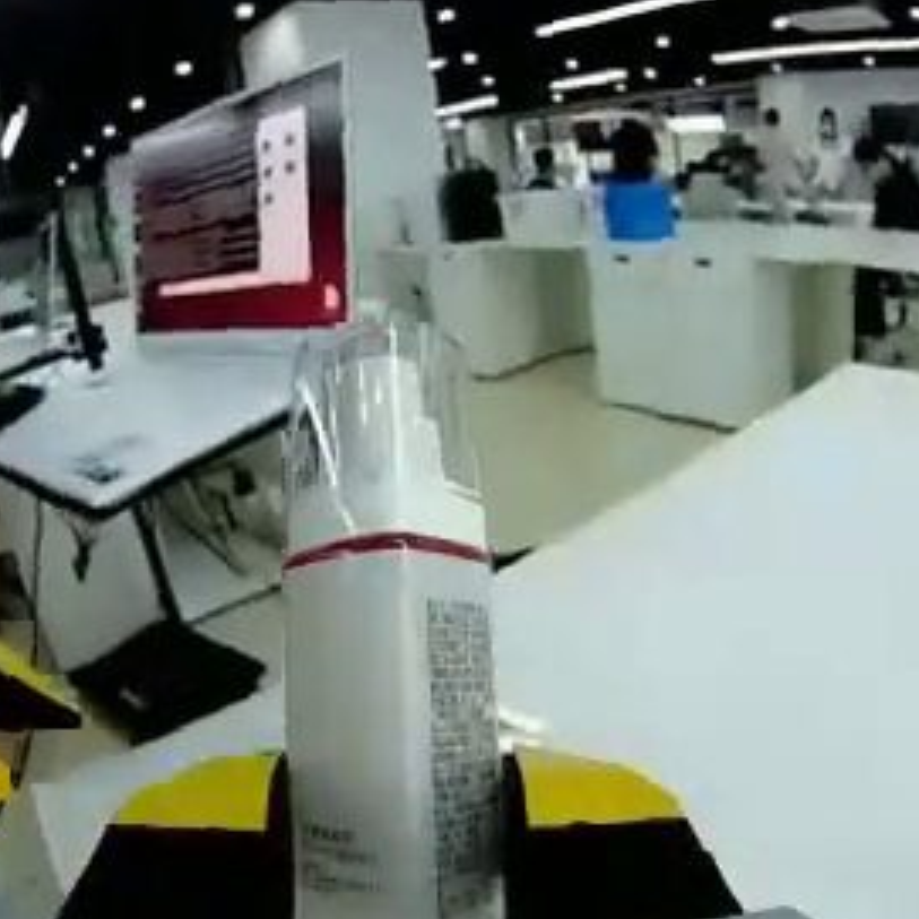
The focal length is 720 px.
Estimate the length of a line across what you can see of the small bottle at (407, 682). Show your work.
Actual size ≈ 3.1 cm
Opposite edges: (285, 687), (492, 679)
Size in pixels = √((492 - 285)² + (687 - 679)²) = 207 px
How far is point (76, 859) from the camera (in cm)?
33.3
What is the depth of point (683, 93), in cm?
493.6
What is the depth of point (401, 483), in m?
0.109
